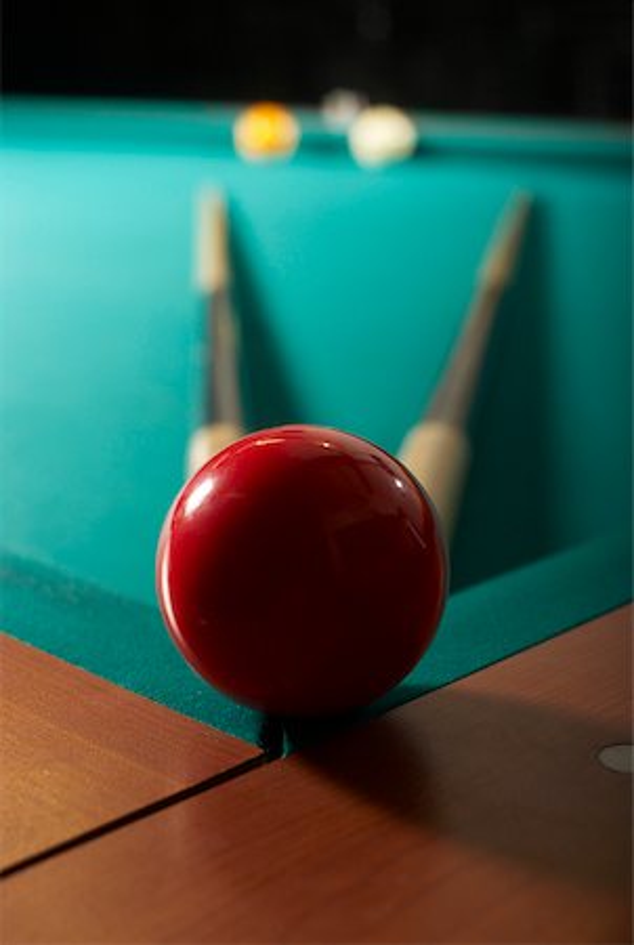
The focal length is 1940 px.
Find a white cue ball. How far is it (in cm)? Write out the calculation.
Pixel: (383, 137)
Endpoints: (349, 145), (414, 127)
Size in pixels = sqrt((414 - 349)**2 + (145 - 127)**2) = 67 px
True size ~ 6.0 cm
Depth = focal length * true size / size in pixels = 1940 * 6.0 / 67 = 173.7 cm
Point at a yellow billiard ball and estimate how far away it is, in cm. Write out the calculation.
Pixel: (265, 133)
Endpoints: (234, 137), (299, 127)
Size in pixels = sqrt((299 - 234)**2 + (137 - 127)**2) = 66 px
True size ~ 6.1 cm
Depth = focal length * true size / size in pixels = 1940 * 6.1 / 66 = 179.3 cm
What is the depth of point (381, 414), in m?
1.141
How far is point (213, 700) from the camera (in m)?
0.841
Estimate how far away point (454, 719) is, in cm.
83.2
